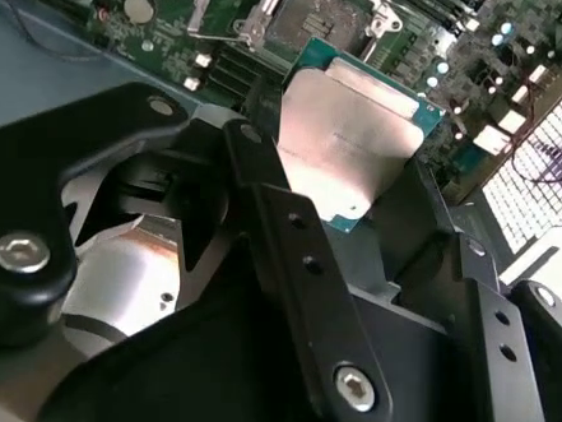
The distance from the cpu @ 347,143 to the surface at 218,208 is 2.1 in.
The distance from the surface at 209,258 to the surface at 390,33 is 11.5 in.
The distance from the surface at 238,372 to the surface at 381,40 is 12.7 in.
The distance from the surface at 353,92 to the surface at 356,330 is 3.1 in.
